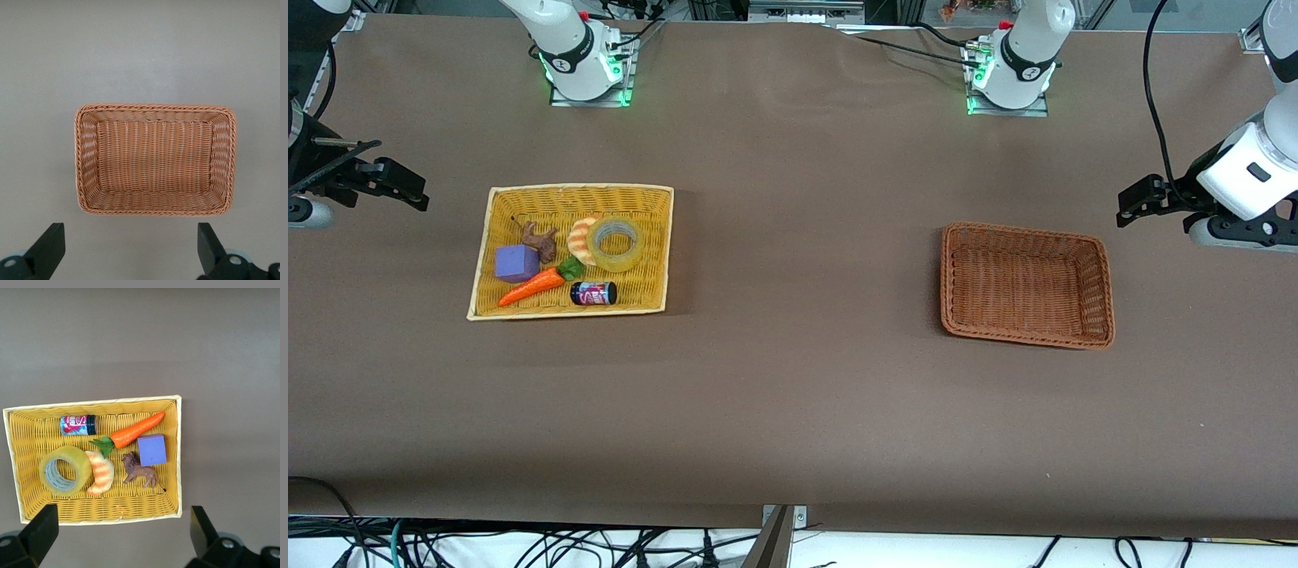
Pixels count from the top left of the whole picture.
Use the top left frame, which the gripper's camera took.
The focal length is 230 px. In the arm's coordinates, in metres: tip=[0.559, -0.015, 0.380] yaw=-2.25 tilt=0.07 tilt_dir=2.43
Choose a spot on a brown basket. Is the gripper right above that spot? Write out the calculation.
Brown basket: at (156, 107)
Going straight down, the gripper lands at: (141, 143)
Gap right in the image ≈ 0.032 m
Gap up in the image ≈ 0.085 m
Image right, in the arm's axes = (cos(yaw), sin(yaw)) = (cos(-2.25), sin(-2.25)) = (-0.628, -0.778)
Image up, in the arm's axes = (-sin(yaw), cos(yaw)) = (0.778, -0.628)
Move = gap right · image right + gap up · image up = 0.032 · (-0.628, -0.778) + 0.085 · (0.778, -0.628) = (0.046, -0.078) m
New position = tip + move = (0.559, -0.015) + (0.046, -0.078) = (0.605, -0.093) m
Distance to move = √(0.046² + (-0.078)²) = 0.091 m
Lined up (within 0.02 m)? 0.091 ≥ 0.02, so no
